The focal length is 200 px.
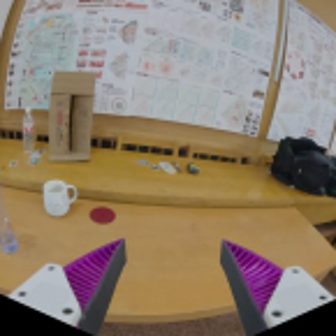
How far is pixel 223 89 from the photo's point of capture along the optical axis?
1096mm

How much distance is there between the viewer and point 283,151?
1.049 meters

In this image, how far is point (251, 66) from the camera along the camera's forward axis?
1054 millimetres

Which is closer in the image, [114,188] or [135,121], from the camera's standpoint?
[114,188]

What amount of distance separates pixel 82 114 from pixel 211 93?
2.362 feet

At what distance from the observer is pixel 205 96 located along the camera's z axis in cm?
110.0

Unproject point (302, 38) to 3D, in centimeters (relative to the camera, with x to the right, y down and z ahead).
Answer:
(97.3, -94.9, 98.4)

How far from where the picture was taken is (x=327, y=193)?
3.433 ft

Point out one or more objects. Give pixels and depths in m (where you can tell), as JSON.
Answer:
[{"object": "red coaster", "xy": [105, 211], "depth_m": 0.673}, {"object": "white mug", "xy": [58, 197], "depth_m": 0.557}, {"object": "tall glass", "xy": [31, 135]}, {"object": "cardboard box", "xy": [72, 116], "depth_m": 0.893}, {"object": "round wooden table", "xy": [170, 255], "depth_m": 0.547}, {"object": "black bag", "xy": [313, 168], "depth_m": 0.938}]

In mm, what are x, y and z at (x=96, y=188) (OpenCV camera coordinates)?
(-265, 77, 712)

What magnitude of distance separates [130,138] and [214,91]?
550 millimetres

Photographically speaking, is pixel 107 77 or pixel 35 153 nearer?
pixel 35 153

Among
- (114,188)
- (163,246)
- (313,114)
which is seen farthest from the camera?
(313,114)

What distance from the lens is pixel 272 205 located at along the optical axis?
0.896 metres

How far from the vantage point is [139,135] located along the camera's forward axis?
1138 millimetres

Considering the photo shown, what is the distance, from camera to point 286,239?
0.670 meters

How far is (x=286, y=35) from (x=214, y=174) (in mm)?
1096

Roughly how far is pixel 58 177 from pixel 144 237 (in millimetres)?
421
